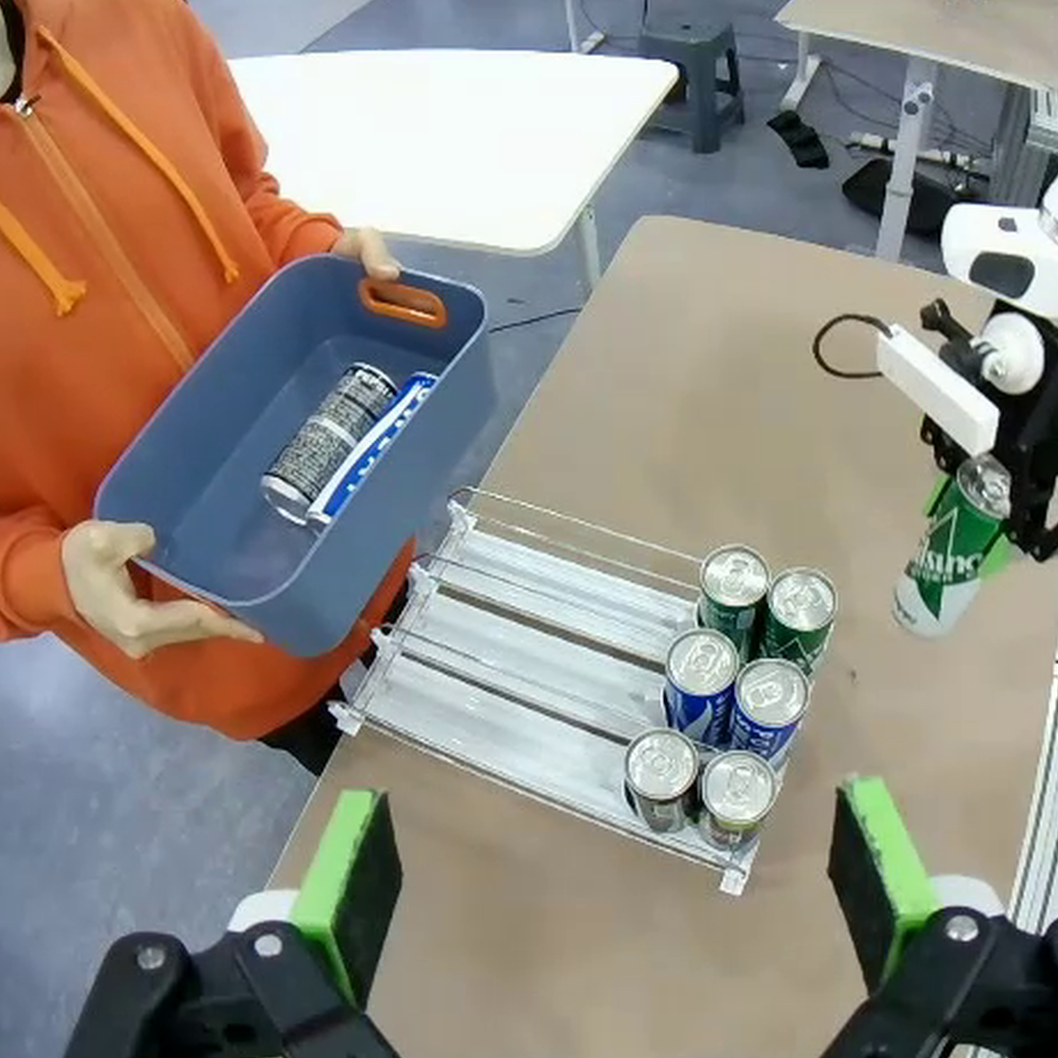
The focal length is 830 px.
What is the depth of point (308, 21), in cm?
361.0
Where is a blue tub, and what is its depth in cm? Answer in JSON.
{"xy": [294, 581], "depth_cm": 47.0}
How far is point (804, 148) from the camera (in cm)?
260.3
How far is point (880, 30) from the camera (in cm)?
138.9
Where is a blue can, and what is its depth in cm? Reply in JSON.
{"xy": [701, 664], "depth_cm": 56.9}
